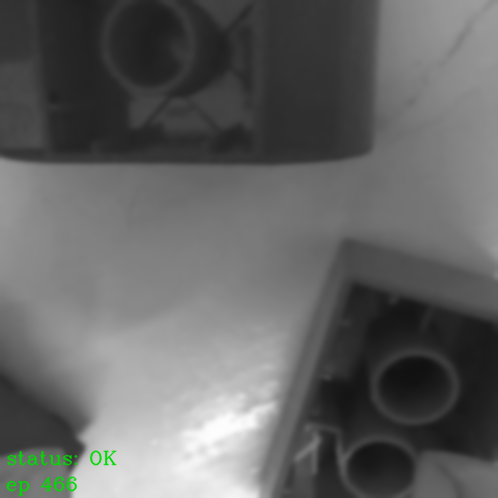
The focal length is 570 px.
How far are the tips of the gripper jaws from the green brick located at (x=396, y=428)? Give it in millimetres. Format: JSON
{"value_mm": 27}

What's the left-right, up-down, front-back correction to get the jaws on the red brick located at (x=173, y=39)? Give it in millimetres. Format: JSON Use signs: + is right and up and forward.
{"right_mm": -11, "up_mm": 66, "forward_mm": 26}

